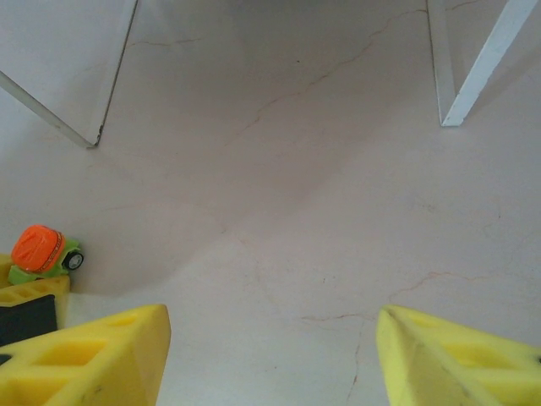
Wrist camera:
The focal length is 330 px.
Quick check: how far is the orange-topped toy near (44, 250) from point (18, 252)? 1.7 cm
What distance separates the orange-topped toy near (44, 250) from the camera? 21.5 cm
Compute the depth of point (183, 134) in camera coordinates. 26.7 cm
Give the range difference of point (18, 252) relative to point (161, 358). 12.6 cm
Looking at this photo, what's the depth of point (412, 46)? 25.6 cm
